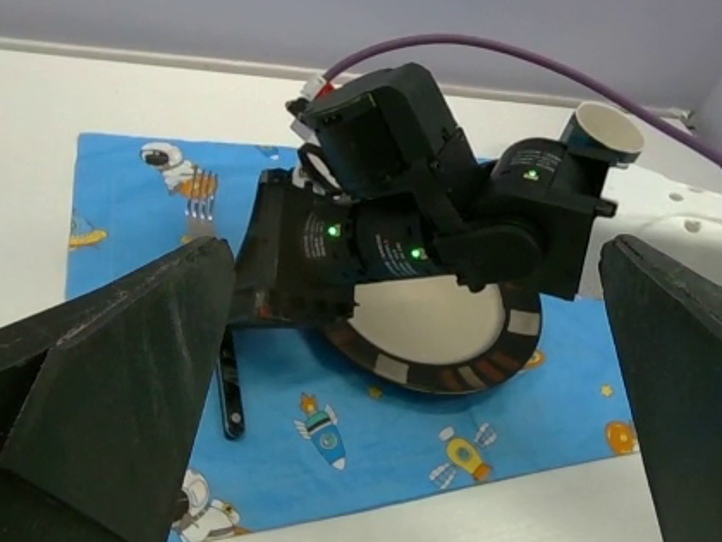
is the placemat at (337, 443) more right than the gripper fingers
No.

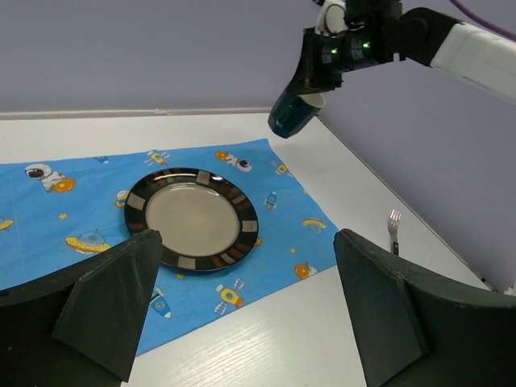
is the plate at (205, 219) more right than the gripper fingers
No.

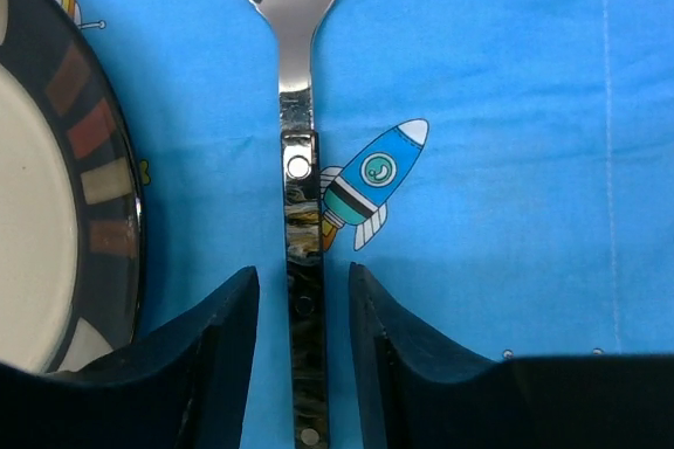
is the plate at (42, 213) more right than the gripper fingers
No.

